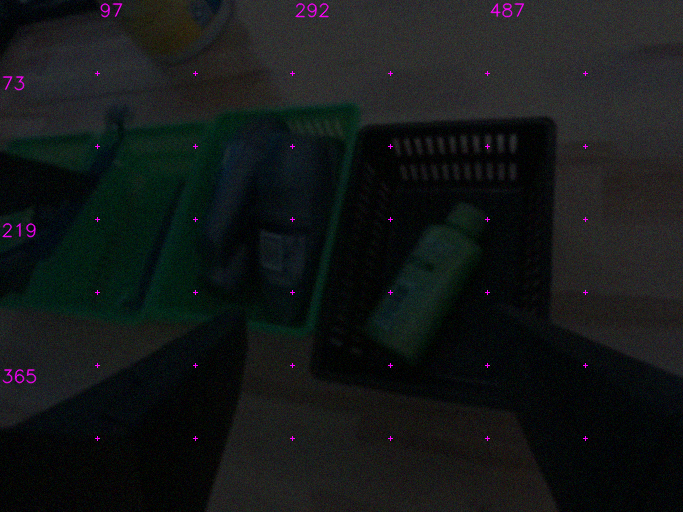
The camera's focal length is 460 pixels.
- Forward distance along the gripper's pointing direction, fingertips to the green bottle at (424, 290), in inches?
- 5.5 inches
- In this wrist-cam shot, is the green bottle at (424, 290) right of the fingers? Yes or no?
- yes
